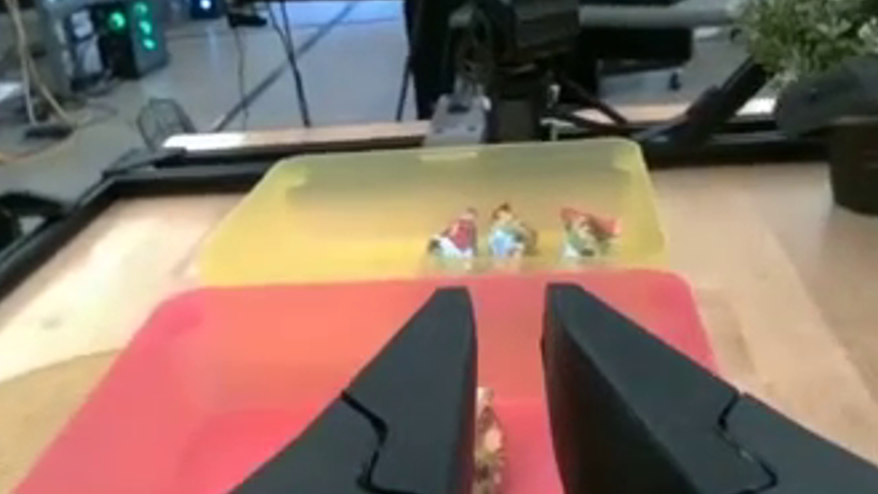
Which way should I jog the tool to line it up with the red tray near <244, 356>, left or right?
Left, that's it.
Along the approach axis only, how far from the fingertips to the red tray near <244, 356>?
0.293 m along the approach axis.
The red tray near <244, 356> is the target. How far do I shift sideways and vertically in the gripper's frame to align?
Go 0.104 m to the left and 0.195 m down.
